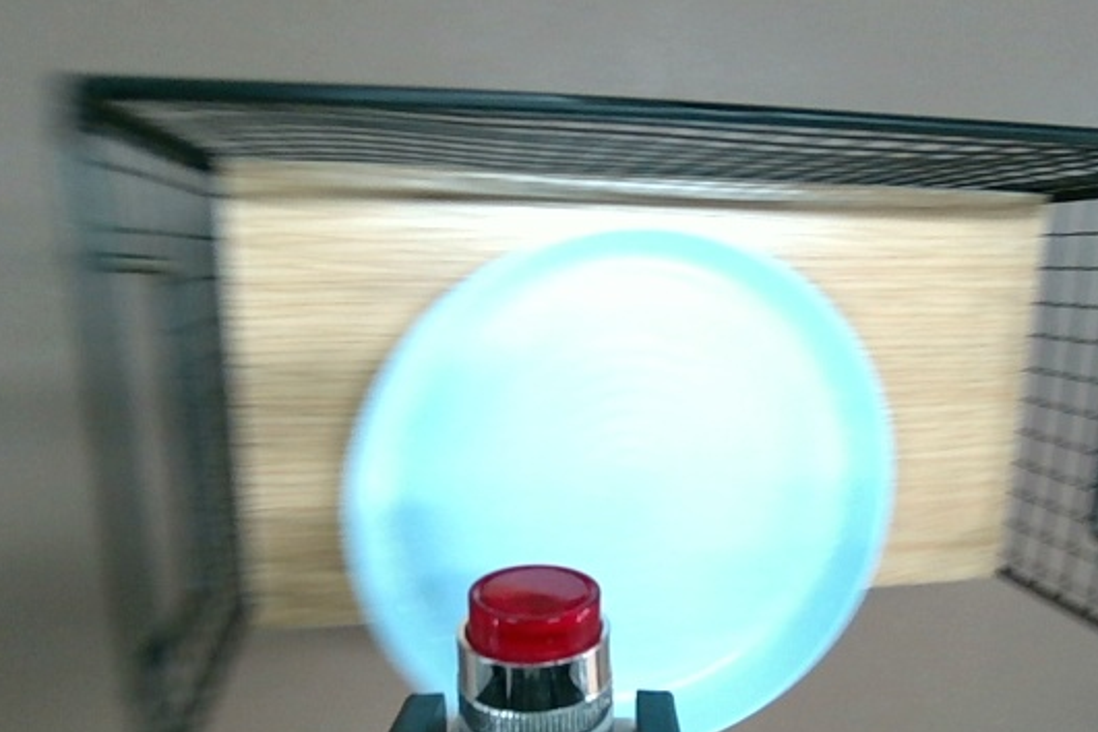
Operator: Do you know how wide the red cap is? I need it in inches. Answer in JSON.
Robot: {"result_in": 0.9}
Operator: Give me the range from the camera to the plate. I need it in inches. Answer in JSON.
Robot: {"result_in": 11.5}
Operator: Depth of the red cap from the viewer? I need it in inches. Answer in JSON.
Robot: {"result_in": 5.3}
